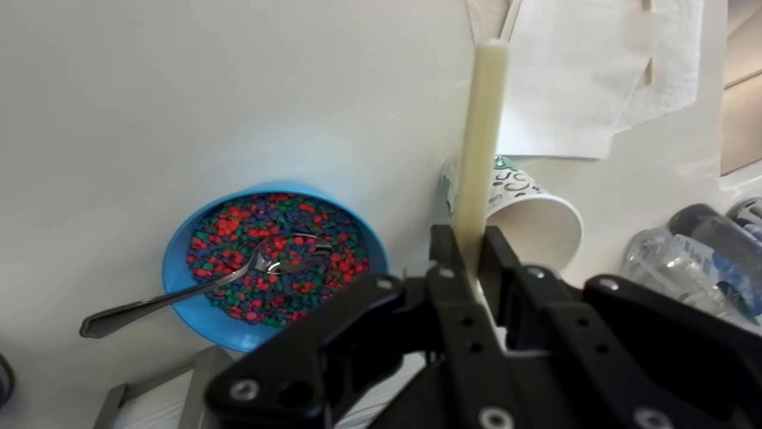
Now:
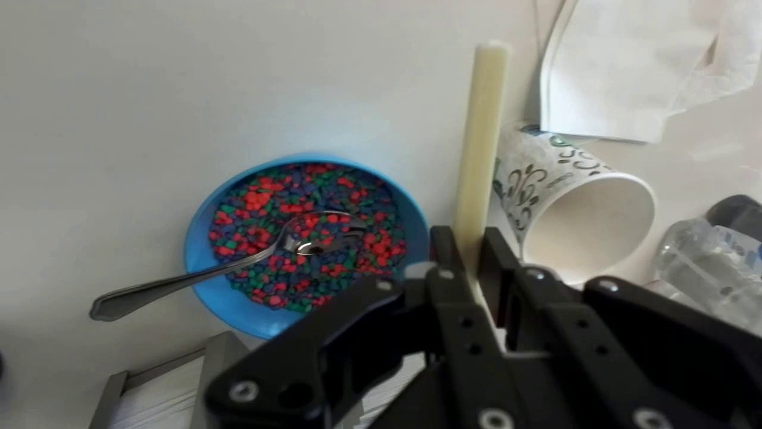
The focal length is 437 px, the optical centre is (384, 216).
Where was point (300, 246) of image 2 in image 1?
[270, 267]
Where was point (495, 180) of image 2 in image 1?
[447, 200]
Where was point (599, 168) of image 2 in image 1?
[526, 189]
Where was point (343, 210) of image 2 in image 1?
[308, 233]
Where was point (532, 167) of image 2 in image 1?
hidden
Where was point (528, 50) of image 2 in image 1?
[471, 81]
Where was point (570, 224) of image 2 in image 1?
[519, 239]
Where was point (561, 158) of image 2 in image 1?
[496, 181]
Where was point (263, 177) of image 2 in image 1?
[231, 206]
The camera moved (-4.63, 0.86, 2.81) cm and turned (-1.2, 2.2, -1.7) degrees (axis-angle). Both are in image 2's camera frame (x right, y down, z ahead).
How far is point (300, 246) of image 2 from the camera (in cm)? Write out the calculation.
Match in image 1: (270, 267)
Lens distortion: small
Corrected for the turn = (270, 267) rotated by (1.2, -2.2, 1.7) degrees = (251, 255)
Parallax in x = 251 - 300 = -49 px
Pixels from centre = 251 - 384 = -133 px
Depth = (focal length * move right - pixels from centre * move ahead) / parallax = (437 * (-4.63) - (-133) * 2.81) / (-49) = (-2023.31 - (-373.73)) / (-49) = -1649.58 / (-49) = 33.7 cm
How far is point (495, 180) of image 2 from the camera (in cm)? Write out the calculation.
Match in image 1: (447, 200)
Lens distortion: small
Corrected for the turn = (447, 200) rotated by (1.2, -2.2, 1.7) degrees = (431, 193)
Parallax in x = 431 - 495 = -64 px
Pixels from centre = 431 - 384 = 47 px
Depth = (focal length * move right - pixels from centre * move ahead) / parallax = (437 * (-4.63) - 47 * 2.81) / (-64) = (-2023.31 - 132.07) / (-64) = -2155.38 / (-64) = 33.7 cm
